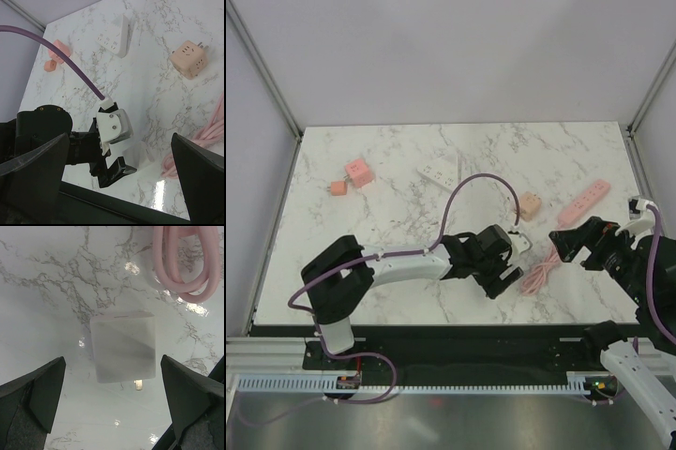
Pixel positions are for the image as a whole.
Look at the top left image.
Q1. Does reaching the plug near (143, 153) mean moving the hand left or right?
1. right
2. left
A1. 1

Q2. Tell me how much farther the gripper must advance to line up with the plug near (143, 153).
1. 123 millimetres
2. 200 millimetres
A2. 1

